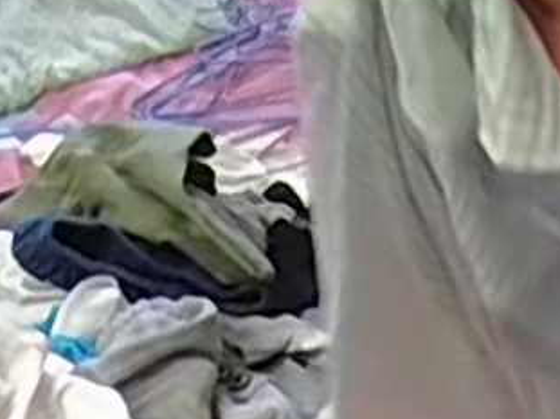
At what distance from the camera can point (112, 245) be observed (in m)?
0.995

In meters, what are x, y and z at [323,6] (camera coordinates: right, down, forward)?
(0.012, -0.055, 0.348)

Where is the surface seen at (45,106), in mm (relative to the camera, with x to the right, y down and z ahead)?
(-255, -112, 1420)

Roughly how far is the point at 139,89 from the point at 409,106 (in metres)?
1.091

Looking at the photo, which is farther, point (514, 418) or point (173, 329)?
point (173, 329)

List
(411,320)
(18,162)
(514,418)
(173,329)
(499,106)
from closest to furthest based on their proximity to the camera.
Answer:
(499,106) → (411,320) → (514,418) → (173,329) → (18,162)

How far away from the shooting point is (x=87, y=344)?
0.924m

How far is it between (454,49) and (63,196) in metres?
0.755

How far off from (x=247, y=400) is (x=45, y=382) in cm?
15.7

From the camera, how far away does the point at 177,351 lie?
861 millimetres

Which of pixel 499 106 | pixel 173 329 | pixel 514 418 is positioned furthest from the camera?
pixel 173 329

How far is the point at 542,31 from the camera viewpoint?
0.350 m

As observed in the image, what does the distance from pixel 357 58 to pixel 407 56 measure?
0.015m

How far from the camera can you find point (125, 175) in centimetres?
104.5

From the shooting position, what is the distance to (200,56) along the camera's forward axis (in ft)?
4.782

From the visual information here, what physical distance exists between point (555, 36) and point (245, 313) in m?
0.658

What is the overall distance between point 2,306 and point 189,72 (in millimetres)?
510

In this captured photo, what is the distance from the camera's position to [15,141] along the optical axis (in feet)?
4.455

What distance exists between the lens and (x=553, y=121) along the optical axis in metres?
0.334

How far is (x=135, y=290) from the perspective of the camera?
99.4cm

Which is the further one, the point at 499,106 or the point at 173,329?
the point at 173,329

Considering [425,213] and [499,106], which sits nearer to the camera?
[499,106]

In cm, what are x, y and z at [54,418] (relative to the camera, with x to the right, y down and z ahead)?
(-13.0, 12.0, 76.7)
